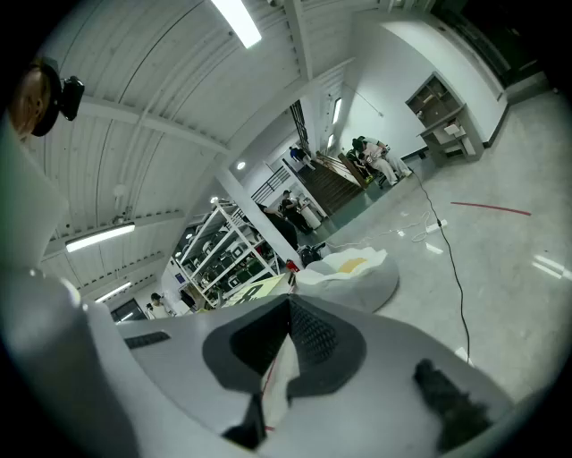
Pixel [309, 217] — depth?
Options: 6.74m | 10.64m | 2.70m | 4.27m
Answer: 4.27m
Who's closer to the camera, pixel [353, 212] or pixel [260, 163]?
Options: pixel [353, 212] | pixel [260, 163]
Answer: pixel [353, 212]
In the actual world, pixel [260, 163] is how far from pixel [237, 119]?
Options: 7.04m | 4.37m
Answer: 7.04m
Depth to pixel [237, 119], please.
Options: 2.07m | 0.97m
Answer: 2.07m
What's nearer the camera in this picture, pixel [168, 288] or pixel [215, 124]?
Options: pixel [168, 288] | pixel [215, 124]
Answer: pixel [215, 124]
